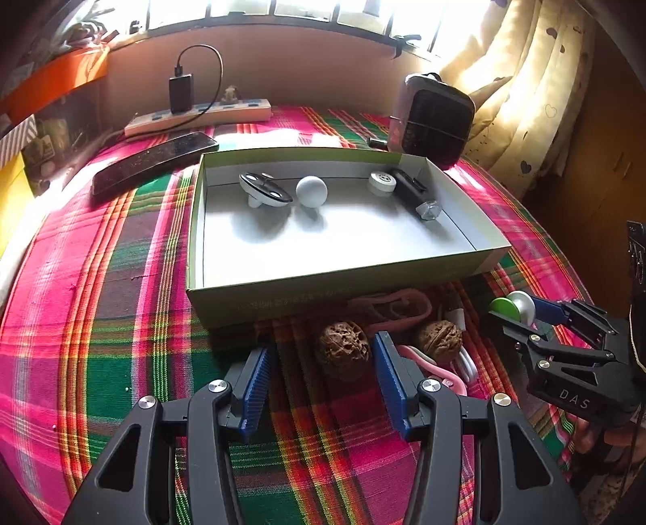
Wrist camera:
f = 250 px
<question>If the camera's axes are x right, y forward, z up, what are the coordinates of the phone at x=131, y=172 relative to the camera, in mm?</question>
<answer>(-206, 192, 110)</answer>
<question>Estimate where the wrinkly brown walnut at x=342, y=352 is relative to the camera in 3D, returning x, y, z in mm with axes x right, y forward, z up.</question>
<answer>(9, 108, -35)</answer>
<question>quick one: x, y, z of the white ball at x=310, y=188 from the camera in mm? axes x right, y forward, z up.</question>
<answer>(-10, 188, 67)</answer>
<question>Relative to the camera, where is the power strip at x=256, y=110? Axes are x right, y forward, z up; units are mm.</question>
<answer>(-106, 327, 263)</answer>
